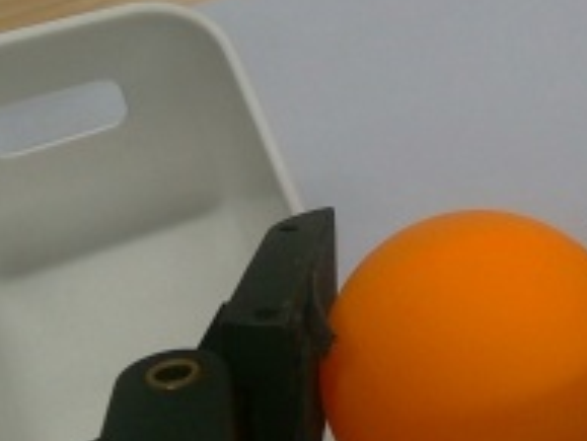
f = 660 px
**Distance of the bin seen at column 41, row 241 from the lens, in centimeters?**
Somewhere near 23.4 centimeters.

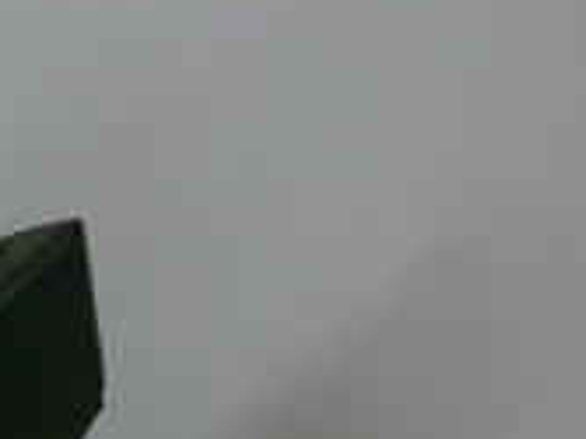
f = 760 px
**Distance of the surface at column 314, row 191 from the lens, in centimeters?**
Somewhere near 18.7 centimeters.

